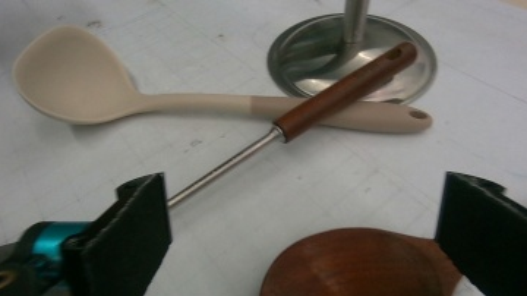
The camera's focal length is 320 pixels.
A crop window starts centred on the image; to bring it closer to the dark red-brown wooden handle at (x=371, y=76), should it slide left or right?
right
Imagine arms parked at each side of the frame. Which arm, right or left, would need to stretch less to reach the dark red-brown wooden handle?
right
